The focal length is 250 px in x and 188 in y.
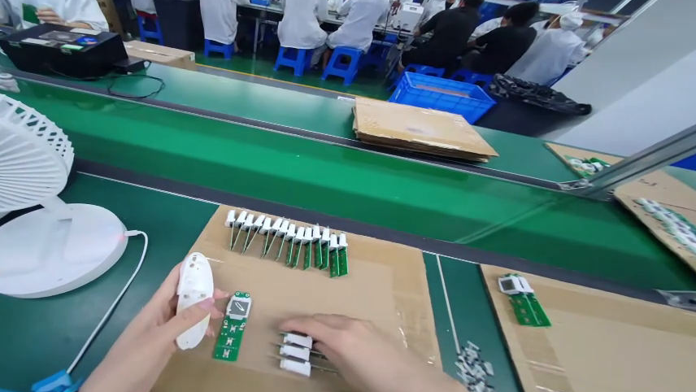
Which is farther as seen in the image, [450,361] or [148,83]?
[148,83]

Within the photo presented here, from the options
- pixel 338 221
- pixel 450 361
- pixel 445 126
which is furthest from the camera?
pixel 445 126

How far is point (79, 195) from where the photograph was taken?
33.4 centimetres

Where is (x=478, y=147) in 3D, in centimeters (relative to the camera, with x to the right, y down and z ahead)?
(33.5, -17.5, 78.6)

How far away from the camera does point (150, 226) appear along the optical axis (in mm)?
349

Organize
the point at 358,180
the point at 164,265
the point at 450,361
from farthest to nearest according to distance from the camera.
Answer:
the point at 358,180, the point at 450,361, the point at 164,265

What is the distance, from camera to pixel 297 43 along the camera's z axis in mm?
2711

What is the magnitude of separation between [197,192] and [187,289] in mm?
238

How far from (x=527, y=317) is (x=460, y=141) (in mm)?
527

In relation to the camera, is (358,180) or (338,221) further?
(358,180)

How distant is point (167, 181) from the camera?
1.351 feet

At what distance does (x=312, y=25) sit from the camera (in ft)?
8.553

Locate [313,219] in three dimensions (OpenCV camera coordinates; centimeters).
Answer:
(-6.5, 5.7, 47.5)

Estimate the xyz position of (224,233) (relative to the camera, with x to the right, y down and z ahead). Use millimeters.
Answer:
(-197, 83, 379)

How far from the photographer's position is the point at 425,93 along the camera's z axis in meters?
1.776

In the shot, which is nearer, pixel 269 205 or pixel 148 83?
pixel 269 205

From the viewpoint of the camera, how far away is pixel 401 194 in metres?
0.618

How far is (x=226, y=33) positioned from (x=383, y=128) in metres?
3.664

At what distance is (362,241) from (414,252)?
0.299 ft

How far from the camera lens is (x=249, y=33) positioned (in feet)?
11.398

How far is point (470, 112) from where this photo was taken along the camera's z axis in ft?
6.384

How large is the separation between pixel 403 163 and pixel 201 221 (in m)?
0.591

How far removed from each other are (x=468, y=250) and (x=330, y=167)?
0.343 meters
